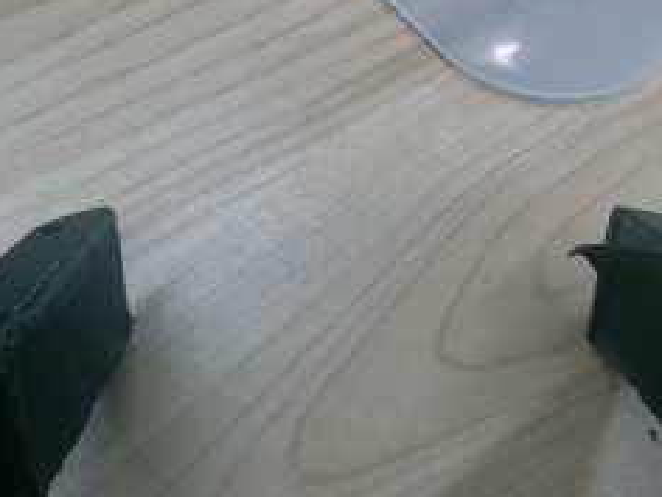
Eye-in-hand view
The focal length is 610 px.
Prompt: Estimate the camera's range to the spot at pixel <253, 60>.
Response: 12.8 cm

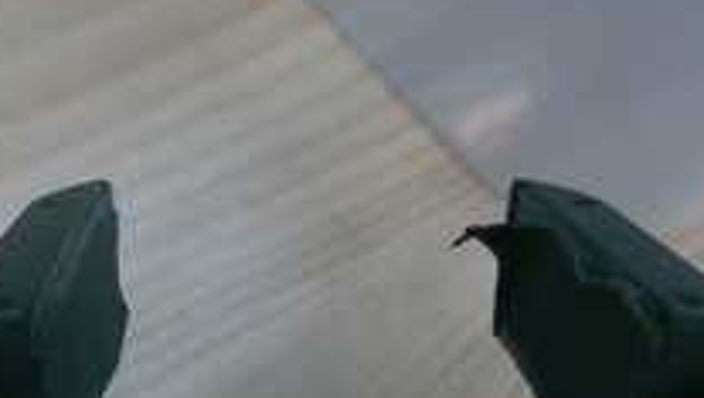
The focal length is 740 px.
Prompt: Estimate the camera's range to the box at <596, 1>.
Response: 18.6 cm

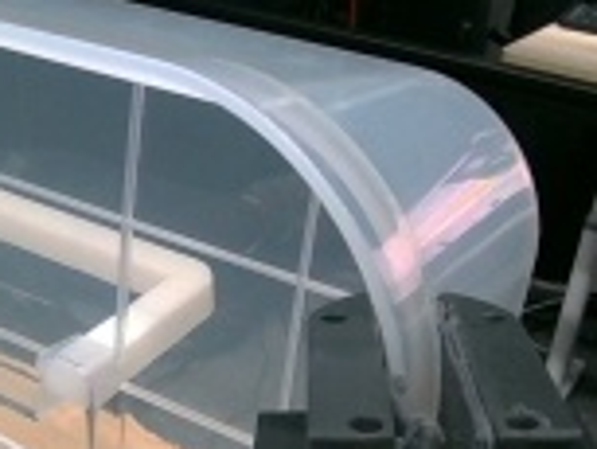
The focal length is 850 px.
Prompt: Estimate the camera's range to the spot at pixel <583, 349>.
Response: 182.6 cm

